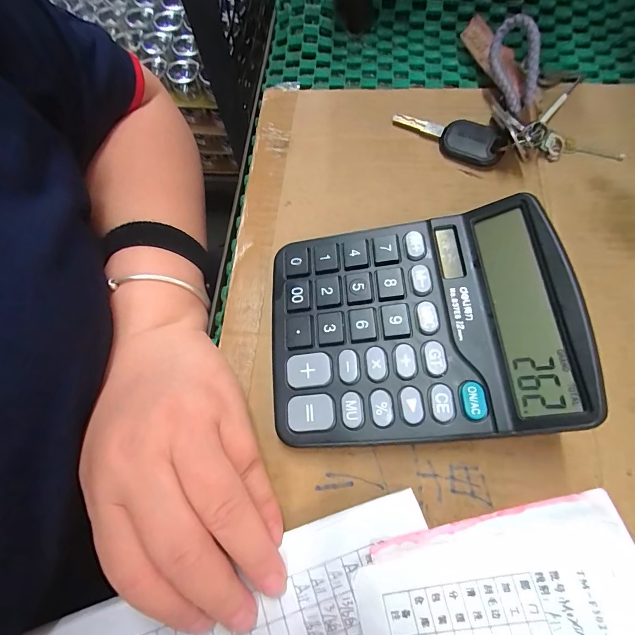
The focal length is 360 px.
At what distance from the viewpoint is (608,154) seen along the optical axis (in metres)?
0.244

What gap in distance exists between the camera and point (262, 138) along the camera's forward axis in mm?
269

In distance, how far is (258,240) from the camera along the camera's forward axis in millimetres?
235

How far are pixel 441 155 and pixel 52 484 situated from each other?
0.283 m

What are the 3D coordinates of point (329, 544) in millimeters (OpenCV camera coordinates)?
(6, 102, 162)

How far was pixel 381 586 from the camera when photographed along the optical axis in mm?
153

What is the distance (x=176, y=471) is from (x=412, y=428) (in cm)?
10.3

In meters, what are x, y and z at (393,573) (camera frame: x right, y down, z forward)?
(0.032, 0.109, 0.154)

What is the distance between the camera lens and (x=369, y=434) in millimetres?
171

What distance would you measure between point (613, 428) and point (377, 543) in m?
0.133

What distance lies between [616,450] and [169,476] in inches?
8.22

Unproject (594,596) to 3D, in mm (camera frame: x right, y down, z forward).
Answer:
(103, 104, 135)

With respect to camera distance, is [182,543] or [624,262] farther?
[624,262]

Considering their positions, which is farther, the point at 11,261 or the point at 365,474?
the point at 365,474

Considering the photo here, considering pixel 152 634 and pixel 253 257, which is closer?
pixel 152 634

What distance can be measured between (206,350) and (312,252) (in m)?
0.081

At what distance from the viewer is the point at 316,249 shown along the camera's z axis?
0.690 ft

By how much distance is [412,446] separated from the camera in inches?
7.26

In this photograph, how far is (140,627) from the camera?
0.515ft

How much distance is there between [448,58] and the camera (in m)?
0.293

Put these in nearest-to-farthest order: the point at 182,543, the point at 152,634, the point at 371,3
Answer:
the point at 182,543
the point at 152,634
the point at 371,3

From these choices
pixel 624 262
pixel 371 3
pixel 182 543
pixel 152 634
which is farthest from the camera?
pixel 371 3

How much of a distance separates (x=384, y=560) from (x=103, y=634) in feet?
0.411
